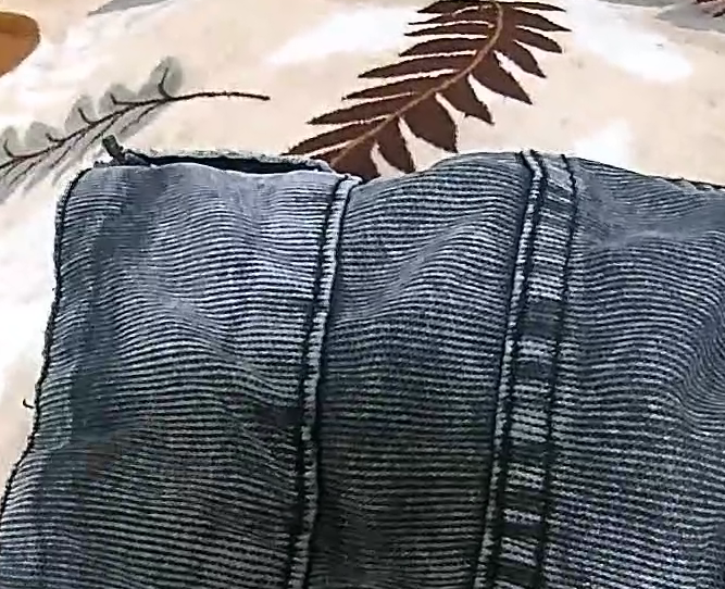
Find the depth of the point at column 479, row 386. around 10.4 centimeters
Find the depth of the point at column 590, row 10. around 26.9 centimeters
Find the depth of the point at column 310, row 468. around 10.3 centimeters
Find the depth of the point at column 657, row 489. around 9.0 centimeters
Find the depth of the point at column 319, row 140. around 21.6 centimeters
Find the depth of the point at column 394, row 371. around 10.9 centimeters
